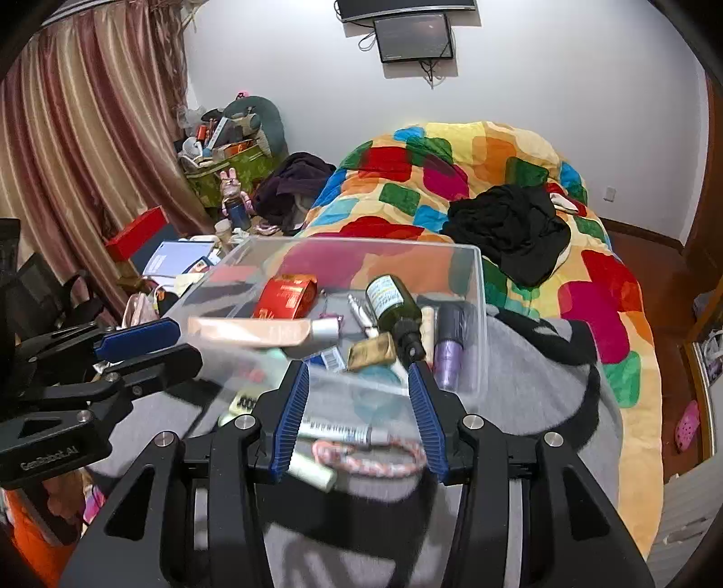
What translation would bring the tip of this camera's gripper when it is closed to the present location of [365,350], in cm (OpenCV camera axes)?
(0.7, 0.5, 10.1)

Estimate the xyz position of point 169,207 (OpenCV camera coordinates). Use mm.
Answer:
(-1244, -617, 1489)

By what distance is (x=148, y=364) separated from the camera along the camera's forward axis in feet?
0.34

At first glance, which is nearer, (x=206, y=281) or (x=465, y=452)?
(x=465, y=452)

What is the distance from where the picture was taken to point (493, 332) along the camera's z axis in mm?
236

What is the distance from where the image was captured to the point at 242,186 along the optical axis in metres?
1.51

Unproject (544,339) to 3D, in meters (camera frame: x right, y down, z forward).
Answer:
(0.171, 0.035, 0.209)

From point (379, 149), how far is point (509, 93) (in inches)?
41.87

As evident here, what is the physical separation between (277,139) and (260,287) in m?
1.65

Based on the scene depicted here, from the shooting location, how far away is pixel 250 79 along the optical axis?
1.37 metres

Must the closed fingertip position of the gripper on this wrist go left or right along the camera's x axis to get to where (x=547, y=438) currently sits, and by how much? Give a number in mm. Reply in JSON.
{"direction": "right", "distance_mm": 56}

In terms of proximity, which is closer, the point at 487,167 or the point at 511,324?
the point at 511,324

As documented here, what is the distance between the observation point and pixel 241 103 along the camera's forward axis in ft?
4.73

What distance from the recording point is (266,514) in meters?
0.14

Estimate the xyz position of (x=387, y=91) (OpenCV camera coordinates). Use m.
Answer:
(0.181, -1.201, 1.275)

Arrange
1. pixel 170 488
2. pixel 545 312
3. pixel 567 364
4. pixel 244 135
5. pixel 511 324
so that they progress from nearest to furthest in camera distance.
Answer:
1. pixel 170 488
2. pixel 567 364
3. pixel 511 324
4. pixel 545 312
5. pixel 244 135

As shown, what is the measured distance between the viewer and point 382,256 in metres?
0.27

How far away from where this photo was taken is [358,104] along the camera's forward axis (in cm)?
138.1

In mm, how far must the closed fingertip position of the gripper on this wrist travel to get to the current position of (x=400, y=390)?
26

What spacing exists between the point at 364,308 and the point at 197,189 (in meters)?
1.92

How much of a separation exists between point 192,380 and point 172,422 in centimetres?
5.1

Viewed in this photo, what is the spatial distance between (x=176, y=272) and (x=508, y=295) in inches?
35.96

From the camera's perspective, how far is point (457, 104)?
47.45 inches

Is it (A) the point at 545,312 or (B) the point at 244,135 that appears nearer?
(A) the point at 545,312

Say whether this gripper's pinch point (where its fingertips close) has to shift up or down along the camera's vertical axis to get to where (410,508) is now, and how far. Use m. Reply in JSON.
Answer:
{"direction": "down", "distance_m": 0.097}

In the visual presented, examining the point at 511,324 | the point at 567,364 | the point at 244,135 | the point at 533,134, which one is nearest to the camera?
the point at 567,364

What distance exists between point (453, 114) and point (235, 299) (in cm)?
158.5
